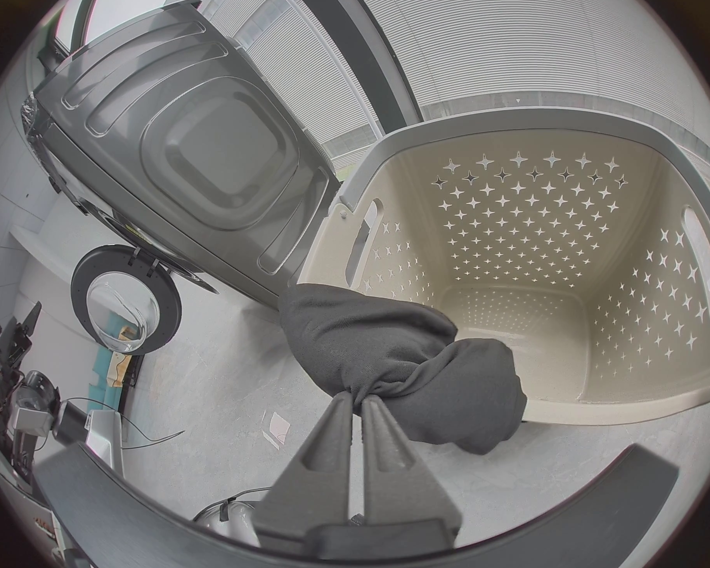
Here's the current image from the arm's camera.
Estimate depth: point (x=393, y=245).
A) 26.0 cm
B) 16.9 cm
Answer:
A) 26.0 cm
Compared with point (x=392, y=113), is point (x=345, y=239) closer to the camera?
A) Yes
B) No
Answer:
A) Yes
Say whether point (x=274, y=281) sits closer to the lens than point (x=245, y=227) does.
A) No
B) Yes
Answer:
A) No
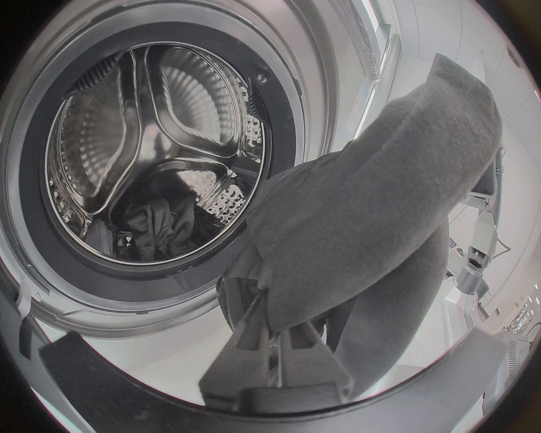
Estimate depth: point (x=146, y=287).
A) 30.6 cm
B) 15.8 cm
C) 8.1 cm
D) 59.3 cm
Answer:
B) 15.8 cm
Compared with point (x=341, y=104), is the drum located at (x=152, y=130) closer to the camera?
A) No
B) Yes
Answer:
A) No
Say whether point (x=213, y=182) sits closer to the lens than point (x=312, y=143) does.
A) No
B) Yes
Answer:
A) No
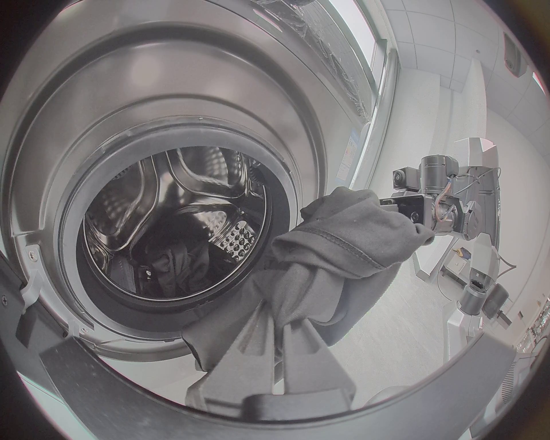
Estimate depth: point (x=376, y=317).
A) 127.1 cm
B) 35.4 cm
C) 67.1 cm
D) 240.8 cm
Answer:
C) 67.1 cm
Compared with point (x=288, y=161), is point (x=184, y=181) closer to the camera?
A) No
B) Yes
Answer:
A) No
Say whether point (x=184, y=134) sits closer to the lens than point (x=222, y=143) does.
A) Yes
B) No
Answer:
A) Yes
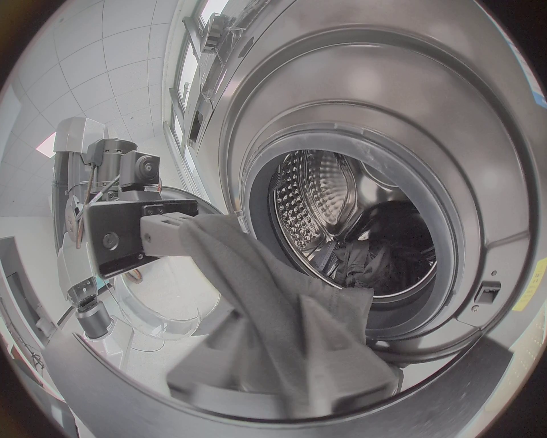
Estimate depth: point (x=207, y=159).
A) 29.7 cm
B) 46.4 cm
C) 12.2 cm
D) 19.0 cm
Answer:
A) 29.7 cm
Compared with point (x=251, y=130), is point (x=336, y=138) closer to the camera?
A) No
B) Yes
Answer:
B) Yes
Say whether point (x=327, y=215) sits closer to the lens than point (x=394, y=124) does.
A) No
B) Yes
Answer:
A) No
